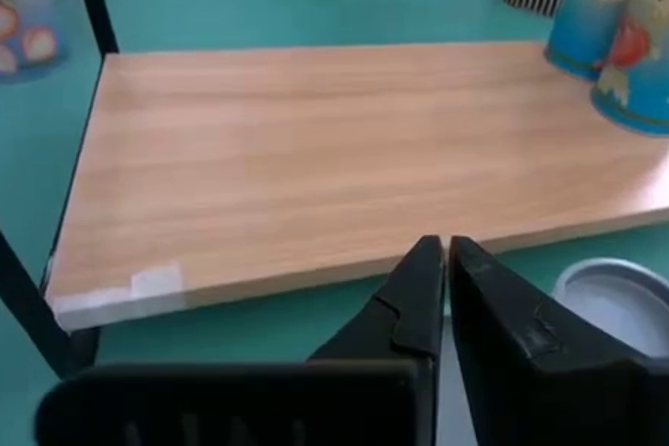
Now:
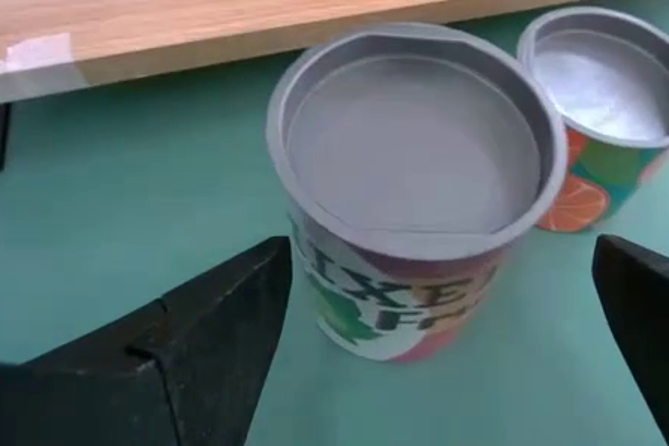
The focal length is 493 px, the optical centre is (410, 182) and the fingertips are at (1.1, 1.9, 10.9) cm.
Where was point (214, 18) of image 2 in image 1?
[298, 253]
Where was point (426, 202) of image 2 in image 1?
out of view
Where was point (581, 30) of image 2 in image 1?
[602, 276]
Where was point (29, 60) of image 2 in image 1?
[148, 289]
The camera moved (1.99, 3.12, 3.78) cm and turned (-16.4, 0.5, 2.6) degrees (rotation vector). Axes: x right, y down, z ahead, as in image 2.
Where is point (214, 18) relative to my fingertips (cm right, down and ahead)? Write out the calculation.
Same point in image 1: (298, 253)
Lens distortion: small
Without the rotation = (298, 253) rotated by (16.4, -0.5, -2.6) degrees = (294, 116)
Shift in y = 116 - 18 = 98 px
Pixels from centre = 116 - 182 = -66 px
Depth = (focal length · move down - pixels from centre · move ahead) / shift = (493 · 3.12 - (-66) · 3.78) / 98 = (1538.16 - (-249.48)) / 98 = 1787.64 / 98 = 18.2 cm
Right of the camera = (x - centre x) · depth / focal length = (214 - 410) · 18.2 / 493 = -7.2 cm
Down from the camera = (y - centre y) · depth / focal length = (18 - 182) · 18.2 / 493 = -6.1 cm
From the fingertips = (right, down, depth) - fingertips = (-7.2, -6.1, 18.2) - (1.1, 1.9, 10.9) = (-8.3, -8.0, 7.3) cm
Between the fingers? no
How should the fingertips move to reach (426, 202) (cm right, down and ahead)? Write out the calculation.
Same point in image 1: out of view, so can't triangulate
Depth by eye ≈ 11.0 cm
Right of the camera = (x - centre x) · depth / focal length = (426 - 410) · 11.0 / 493 = 0.4 cm
Down from the camera = (y - centre y) · depth / focal length = (202 - 182) · 11.0 / 493 = 0.4 cm
From the fingertips = (right, down, depth) - fingertips = (0.4, 0.4, 11.0) - (1.1, 1.9, 10.9) = (-0.7, -1.5, 0.1) cm
Between the fingers? maybe
